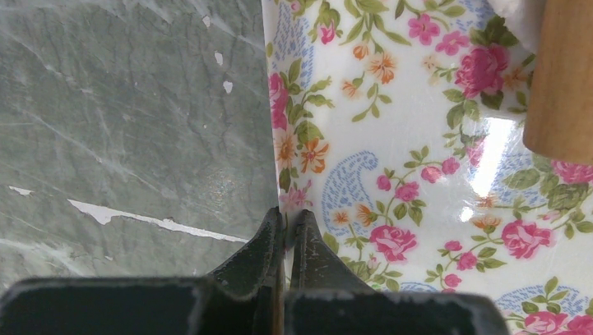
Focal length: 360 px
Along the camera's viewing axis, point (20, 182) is 170 mm out.
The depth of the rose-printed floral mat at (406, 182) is 141 mm.
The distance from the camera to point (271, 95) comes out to 125 mm.
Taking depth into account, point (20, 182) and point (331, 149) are 147 mm apart.
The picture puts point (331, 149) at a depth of 140 mm.
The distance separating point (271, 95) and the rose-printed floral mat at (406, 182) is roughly 63 mm.
